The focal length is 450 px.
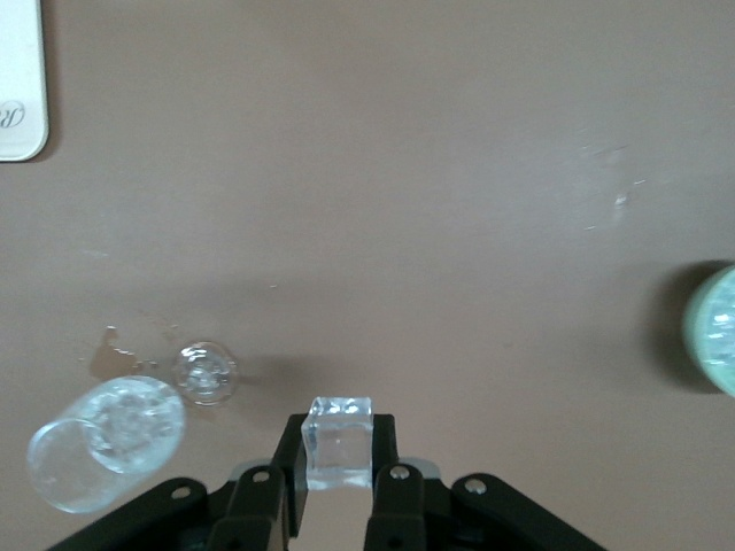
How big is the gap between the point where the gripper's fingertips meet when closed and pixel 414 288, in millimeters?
298

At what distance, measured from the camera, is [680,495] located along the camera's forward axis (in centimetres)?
45.6

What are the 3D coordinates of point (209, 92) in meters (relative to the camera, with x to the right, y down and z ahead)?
(-0.162, -0.187, 0.446)

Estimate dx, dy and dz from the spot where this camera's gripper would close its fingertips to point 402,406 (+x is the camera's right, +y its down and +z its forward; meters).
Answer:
(0.045, 0.076, 0.301)

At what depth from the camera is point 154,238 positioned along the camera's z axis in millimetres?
464

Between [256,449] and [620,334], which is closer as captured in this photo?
[620,334]

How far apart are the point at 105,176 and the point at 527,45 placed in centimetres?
44.6

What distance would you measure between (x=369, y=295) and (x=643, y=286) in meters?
0.274

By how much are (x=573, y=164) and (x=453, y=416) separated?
281mm

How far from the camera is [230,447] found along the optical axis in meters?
0.480

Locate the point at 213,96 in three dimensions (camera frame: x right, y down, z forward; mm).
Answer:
(-159, -182, 446)

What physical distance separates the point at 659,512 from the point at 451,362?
0.270m

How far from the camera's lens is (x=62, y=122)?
0.457 metres

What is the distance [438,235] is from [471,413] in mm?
188

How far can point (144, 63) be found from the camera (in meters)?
0.447

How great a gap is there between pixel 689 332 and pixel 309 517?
423 mm

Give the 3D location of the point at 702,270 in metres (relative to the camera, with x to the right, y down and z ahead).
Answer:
(0.327, -0.007, 0.434)

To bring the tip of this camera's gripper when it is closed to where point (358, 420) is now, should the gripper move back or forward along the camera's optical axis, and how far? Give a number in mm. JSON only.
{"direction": "back", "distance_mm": 20}

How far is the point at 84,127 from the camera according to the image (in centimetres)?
45.7

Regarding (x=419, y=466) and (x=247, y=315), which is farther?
(x=247, y=315)

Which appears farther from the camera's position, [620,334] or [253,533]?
[620,334]

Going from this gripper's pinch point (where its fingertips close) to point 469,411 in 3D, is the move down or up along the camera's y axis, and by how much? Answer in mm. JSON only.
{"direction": "down", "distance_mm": 80}

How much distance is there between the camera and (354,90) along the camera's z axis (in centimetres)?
43.8

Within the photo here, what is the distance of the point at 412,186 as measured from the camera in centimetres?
44.4

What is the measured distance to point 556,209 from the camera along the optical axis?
43.7 cm
